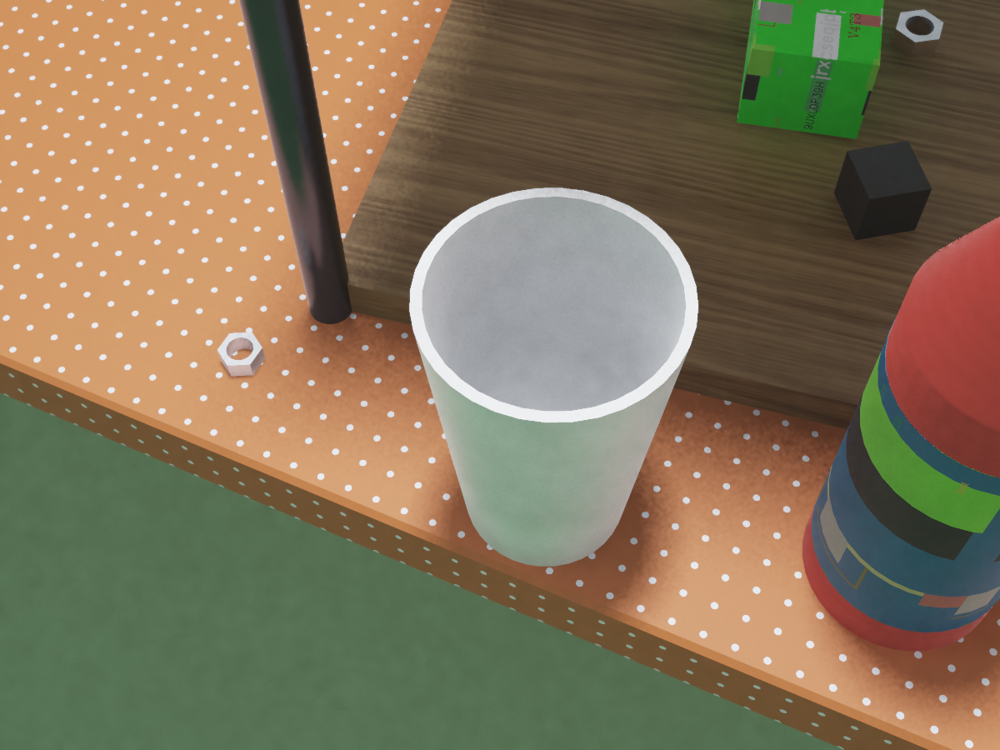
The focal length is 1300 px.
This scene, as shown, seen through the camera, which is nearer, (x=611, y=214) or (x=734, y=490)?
(x=611, y=214)

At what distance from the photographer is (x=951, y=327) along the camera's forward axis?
27.8 centimetres

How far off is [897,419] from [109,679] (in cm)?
114.7

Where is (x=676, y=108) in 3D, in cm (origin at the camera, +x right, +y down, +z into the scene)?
(6.4, -9.7, 47.4)

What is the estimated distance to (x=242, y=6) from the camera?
0.329 metres

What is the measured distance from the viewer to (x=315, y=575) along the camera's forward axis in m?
1.360

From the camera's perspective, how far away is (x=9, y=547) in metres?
1.381

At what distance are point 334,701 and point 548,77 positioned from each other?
3.057 ft

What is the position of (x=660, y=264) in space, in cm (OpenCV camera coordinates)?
(4.1, -2.8, 33.3)

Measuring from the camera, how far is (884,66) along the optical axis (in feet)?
1.590

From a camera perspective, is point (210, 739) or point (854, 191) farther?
point (210, 739)

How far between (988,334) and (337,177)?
0.887ft

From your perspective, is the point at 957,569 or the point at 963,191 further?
the point at 963,191

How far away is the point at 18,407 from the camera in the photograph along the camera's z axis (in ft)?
4.835

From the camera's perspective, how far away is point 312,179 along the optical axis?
38.2cm

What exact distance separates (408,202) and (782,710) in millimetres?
207

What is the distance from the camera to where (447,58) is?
48.9 cm

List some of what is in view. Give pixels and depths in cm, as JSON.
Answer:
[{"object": "cube", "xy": [882, 190], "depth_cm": 42.5}, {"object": "nut", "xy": [236, 345], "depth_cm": 43.5}]
